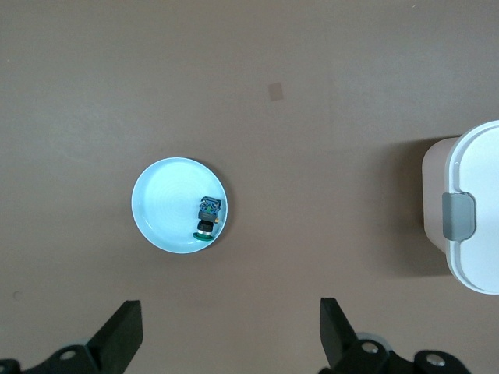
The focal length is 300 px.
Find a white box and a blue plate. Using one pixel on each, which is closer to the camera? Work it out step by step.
White box: pixel (471, 210), depth ≈ 39.8 cm
Blue plate: pixel (163, 205), depth ≈ 58.4 cm
Comparison: 39.8 < 58.4
Closer: white box
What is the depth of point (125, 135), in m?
0.572
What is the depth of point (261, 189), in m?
0.566
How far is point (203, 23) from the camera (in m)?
0.529
